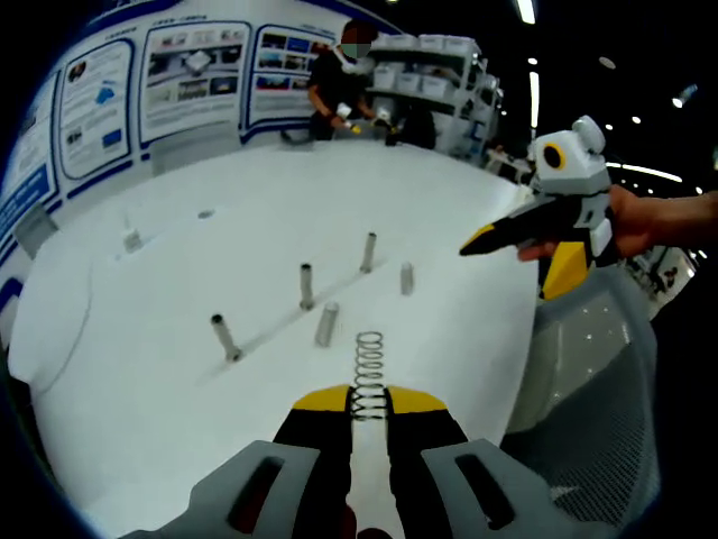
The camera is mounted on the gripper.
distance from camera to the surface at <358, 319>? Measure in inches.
Its depth is about 10.6 in.
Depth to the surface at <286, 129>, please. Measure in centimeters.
It's roughly 207.5 cm from the lens.
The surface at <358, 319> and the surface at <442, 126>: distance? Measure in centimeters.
Close to 245.4 cm.
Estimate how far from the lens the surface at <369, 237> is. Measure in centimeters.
Roughly 30.1 cm from the viewpoint.
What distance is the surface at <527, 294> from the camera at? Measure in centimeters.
35.2 cm from the camera.
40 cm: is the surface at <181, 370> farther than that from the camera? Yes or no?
No.
